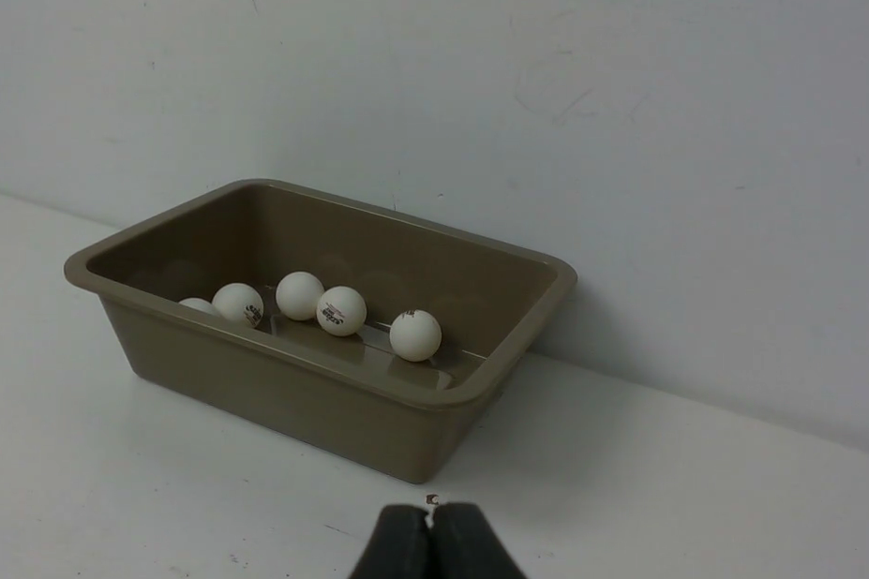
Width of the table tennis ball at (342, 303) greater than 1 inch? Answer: Yes.
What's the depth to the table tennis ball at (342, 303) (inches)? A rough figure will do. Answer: 26 inches.
